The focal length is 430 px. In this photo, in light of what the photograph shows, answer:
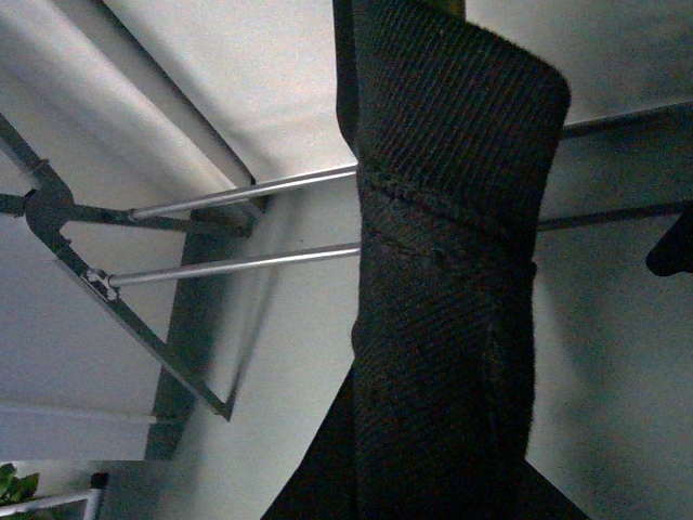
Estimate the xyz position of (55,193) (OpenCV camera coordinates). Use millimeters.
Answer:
(-593, -147, 869)

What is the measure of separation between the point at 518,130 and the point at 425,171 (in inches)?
0.62

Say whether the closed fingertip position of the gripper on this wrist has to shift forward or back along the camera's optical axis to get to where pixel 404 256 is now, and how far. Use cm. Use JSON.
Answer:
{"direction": "back", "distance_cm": 3.3}

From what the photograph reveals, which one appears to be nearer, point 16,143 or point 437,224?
point 437,224

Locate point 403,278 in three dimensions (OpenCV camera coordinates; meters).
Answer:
(0.009, 0.002, 0.067)

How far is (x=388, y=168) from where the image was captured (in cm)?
6.9

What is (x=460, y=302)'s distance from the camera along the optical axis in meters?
0.065

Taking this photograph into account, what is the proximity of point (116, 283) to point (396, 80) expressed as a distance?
0.998m

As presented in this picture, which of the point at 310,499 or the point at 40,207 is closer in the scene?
the point at 310,499

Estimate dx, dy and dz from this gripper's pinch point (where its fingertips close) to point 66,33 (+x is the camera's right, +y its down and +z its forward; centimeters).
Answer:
(-62.7, -53.6, 84.3)

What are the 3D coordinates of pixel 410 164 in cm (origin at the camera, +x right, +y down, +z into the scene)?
(1.0, -1.6, 6.7)

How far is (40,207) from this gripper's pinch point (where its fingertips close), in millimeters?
968

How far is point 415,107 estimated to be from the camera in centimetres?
6.7

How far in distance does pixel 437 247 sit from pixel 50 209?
39.55 inches

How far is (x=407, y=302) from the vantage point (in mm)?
66

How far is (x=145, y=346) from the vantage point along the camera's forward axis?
1.082m

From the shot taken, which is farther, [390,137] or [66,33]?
[66,33]

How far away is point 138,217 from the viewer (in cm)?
100.8

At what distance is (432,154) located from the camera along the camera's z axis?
6.6 centimetres

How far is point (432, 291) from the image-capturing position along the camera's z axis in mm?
65

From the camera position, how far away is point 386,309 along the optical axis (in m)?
0.068

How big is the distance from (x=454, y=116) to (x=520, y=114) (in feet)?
0.034

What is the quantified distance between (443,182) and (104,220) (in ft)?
3.548
